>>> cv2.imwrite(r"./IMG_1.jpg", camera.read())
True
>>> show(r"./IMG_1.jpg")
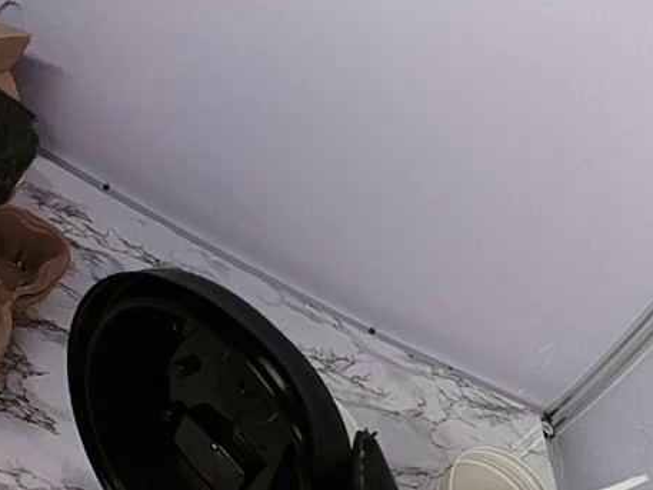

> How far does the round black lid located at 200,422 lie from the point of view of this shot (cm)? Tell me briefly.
It's roughly 12.0 cm from the lens.
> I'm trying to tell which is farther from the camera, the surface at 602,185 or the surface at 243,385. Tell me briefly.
The surface at 602,185 is the more distant one.
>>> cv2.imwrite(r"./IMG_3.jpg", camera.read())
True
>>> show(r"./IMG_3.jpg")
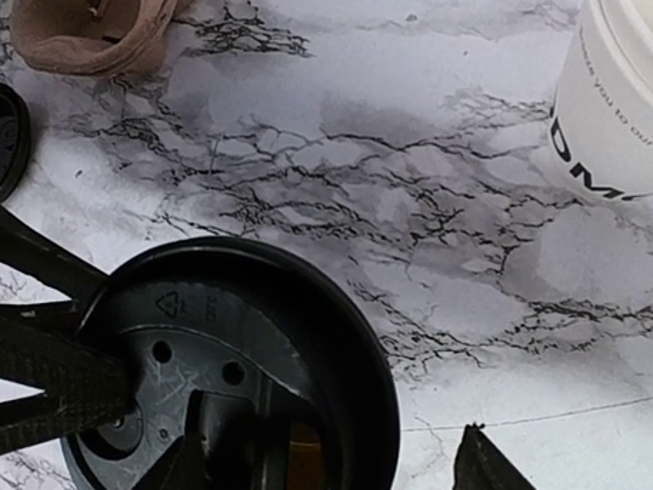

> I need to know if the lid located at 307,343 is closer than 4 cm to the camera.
no
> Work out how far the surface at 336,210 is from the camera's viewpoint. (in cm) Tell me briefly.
That's 22.4 cm.
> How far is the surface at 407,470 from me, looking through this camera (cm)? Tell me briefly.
About 20.2 cm from the camera.
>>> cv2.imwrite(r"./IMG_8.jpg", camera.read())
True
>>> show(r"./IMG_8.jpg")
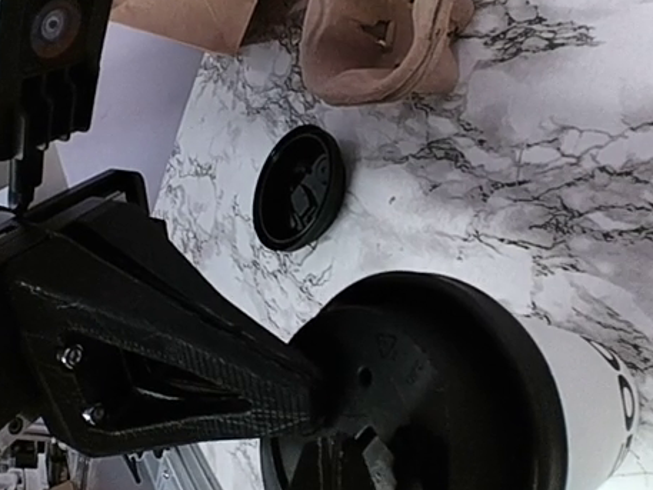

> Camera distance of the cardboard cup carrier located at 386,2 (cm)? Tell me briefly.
The camera is 27.8 cm from the cardboard cup carrier located at 386,2.
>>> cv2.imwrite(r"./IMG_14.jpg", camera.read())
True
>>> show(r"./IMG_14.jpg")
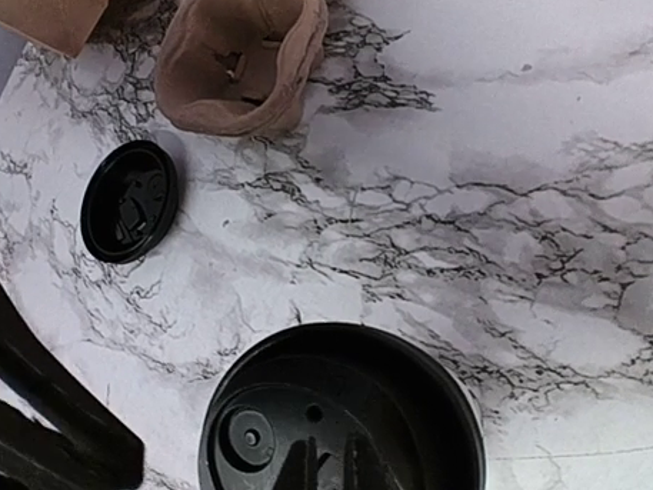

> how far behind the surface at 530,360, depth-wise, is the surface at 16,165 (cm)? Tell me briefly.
That's about 24.0 cm.
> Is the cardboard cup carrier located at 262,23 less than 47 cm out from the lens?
yes
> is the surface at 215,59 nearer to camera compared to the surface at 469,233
no
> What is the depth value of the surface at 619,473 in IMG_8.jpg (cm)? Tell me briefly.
About 15.3 cm.
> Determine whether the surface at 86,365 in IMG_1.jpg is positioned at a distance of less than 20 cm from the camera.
yes
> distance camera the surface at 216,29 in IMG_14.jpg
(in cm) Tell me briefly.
That's 28.9 cm.
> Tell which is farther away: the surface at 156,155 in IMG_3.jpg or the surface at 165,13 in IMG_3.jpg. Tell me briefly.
Looks like the surface at 156,155 in IMG_3.jpg.
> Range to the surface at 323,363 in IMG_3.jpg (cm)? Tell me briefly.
Depth: 10.0 cm.
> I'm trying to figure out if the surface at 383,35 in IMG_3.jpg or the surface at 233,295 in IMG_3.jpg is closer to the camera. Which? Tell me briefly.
The surface at 233,295 in IMG_3.jpg.
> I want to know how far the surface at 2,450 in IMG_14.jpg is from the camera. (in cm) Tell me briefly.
I'd estimate 6.7 cm.
